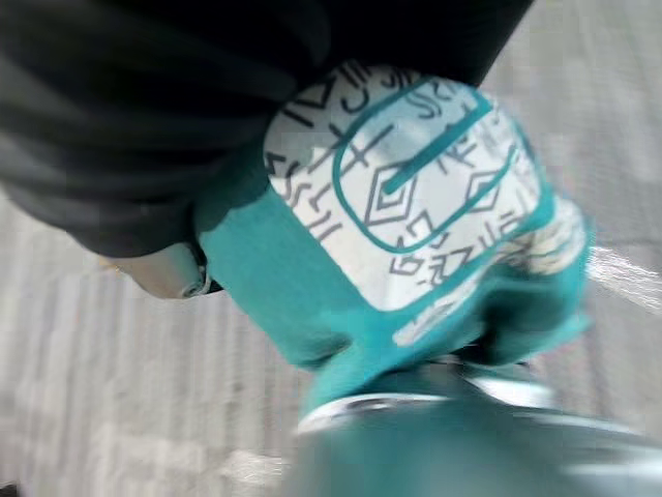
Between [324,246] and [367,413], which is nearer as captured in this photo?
[324,246]

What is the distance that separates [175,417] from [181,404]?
3.5cm

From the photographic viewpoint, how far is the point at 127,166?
5.6 centimetres

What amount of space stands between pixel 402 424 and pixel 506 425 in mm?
29

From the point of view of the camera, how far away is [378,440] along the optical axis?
88mm

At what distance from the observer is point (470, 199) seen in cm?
7.1

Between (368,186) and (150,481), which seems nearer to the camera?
(368,186)

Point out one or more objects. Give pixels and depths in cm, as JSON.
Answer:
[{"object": "teal cloth", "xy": [414, 207], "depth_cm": 6.9}]

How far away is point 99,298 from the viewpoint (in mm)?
891

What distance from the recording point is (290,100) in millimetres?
62

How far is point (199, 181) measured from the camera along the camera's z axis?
0.065 metres

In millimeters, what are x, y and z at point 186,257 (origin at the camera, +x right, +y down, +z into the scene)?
(-37, -1, 85)

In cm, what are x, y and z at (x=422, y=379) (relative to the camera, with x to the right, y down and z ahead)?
(3.4, 4.0, 10.5)

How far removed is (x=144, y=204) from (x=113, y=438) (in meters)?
1.004

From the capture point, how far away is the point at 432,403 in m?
0.099

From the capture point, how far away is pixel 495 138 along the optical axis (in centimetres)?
7.2

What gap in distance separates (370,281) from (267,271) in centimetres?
2.4

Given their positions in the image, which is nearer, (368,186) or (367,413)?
(368,186)
